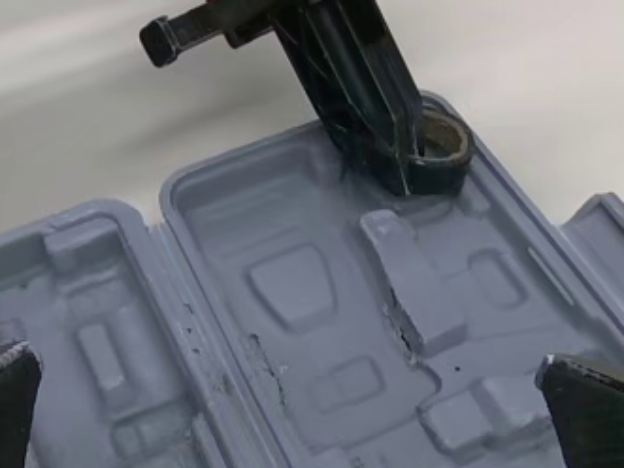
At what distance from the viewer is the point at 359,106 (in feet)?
0.849

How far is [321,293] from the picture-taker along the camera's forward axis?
0.261 m

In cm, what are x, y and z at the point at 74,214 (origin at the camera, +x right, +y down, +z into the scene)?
(-8.4, -0.7, 25.6)

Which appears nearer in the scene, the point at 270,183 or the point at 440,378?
the point at 440,378

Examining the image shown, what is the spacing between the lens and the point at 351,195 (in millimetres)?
286

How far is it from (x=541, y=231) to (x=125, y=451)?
16.1 centimetres

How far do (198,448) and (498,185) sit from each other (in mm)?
145

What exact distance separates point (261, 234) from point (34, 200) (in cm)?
9.2

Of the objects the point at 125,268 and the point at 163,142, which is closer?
the point at 125,268

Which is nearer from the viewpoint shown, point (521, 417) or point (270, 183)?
point (521, 417)

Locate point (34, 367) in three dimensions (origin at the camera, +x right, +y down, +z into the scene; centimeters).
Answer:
(-3.8, 1.8, 9.7)

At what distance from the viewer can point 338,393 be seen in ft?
0.785

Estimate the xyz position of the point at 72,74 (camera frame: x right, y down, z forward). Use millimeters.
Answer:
(-107, -71, 330)

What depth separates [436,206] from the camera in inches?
11.03

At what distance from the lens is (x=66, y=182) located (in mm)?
293

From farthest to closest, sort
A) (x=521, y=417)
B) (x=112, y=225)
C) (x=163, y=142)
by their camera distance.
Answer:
(x=163, y=142) → (x=112, y=225) → (x=521, y=417)

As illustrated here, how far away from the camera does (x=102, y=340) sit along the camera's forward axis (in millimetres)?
240

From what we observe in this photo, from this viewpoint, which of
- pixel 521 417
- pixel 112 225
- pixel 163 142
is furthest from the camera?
pixel 163 142

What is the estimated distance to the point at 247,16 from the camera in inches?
9.77

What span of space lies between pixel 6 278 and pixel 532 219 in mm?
188

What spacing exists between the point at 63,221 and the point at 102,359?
52mm

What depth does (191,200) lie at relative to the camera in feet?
0.903

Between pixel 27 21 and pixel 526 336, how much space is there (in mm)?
265
